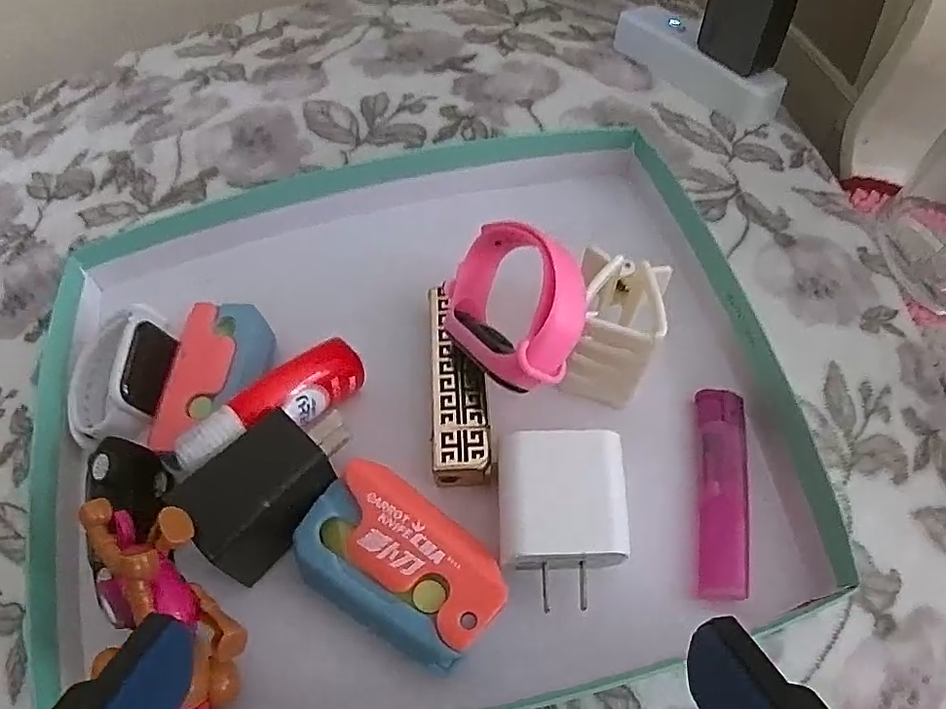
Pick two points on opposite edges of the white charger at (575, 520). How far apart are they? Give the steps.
Real span ~ 4.2 cm
Edge pixels: (500, 522), (627, 519)
Apparent span = sqrt((627 - 500)**2 + (522 - 519)**2) = 127 px
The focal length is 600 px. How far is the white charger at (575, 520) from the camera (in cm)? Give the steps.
Depth = focal length * real span / apparent span = 600 * 4.2 / 127 = 19.8 cm
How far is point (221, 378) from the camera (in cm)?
22.6
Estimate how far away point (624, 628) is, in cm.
19.7
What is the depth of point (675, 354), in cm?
23.8
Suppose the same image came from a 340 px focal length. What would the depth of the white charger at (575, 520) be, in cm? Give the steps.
Depth = focal length * real span / apparent span = 340 * 4.2 / 127 = 11.2 cm
